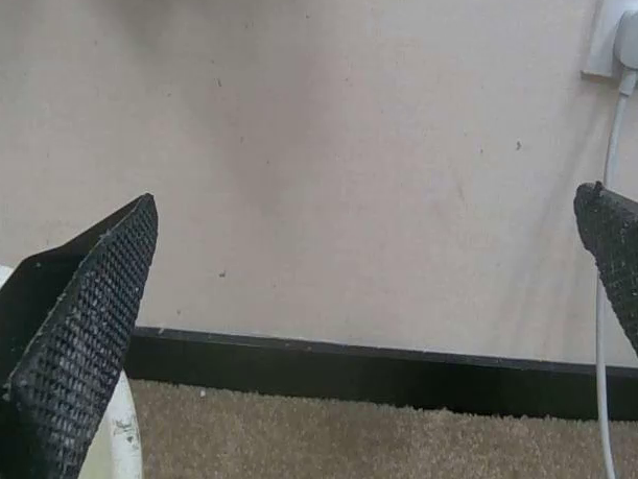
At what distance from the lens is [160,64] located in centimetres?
44.0

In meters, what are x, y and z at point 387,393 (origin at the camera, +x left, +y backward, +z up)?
(-0.074, -0.554, -0.125)

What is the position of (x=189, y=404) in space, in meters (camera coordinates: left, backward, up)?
(0.138, -0.549, -0.132)

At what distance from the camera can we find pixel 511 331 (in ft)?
1.78

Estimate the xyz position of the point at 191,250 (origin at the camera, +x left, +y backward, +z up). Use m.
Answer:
(0.130, -0.518, -0.009)

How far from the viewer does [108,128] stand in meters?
0.47

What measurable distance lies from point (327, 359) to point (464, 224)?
178 mm

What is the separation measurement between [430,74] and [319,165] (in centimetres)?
11.9

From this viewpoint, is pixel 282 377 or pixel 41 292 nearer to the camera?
pixel 41 292

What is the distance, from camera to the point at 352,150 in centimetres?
46.7

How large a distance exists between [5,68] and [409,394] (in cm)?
46.1

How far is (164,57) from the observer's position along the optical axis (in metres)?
0.44

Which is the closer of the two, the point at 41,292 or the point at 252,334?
the point at 41,292

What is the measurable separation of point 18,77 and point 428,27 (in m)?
0.36

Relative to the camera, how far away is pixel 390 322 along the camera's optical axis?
54.5cm

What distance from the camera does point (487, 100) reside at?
17.25 inches

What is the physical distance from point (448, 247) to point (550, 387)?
0.17 meters

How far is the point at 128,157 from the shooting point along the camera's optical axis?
478 millimetres

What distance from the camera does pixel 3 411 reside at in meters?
0.08

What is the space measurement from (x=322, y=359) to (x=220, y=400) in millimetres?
114

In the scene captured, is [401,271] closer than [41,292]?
No
